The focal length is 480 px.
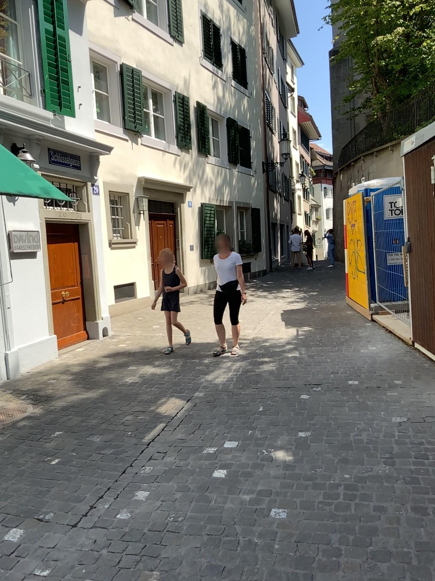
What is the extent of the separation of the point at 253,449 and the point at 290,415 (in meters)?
0.69

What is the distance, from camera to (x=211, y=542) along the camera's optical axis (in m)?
2.50

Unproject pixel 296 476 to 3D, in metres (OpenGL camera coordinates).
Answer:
(0.50, -1.20, -3.09)

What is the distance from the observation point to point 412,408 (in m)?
4.01

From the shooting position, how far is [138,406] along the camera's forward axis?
4.64m

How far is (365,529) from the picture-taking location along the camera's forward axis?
8.20ft

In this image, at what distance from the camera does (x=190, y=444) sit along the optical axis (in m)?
3.72

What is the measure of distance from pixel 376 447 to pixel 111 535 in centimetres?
186

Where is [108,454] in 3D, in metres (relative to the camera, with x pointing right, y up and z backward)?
(-0.83, -1.24, -3.65)

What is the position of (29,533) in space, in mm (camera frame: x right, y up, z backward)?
(-1057, -1365, -2705)

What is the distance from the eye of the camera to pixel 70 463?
11.6 feet

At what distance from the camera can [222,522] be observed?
105 inches

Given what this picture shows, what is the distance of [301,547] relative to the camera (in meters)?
2.41

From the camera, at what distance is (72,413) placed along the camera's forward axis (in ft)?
14.9
